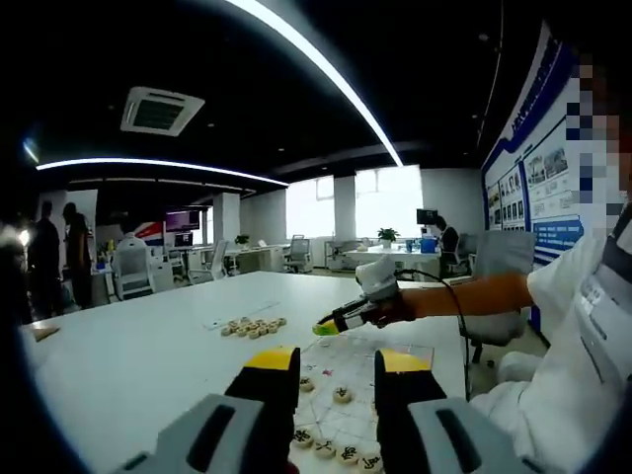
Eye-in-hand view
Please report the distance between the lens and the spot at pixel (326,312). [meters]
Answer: 0.61 m
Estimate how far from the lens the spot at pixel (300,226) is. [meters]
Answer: 5.89 m
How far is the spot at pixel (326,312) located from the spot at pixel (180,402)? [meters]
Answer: 0.47 m
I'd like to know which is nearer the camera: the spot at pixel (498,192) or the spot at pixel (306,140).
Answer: the spot at pixel (498,192)
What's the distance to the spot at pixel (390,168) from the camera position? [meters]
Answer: 4.64 m
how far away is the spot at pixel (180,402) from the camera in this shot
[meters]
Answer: 0.19 m
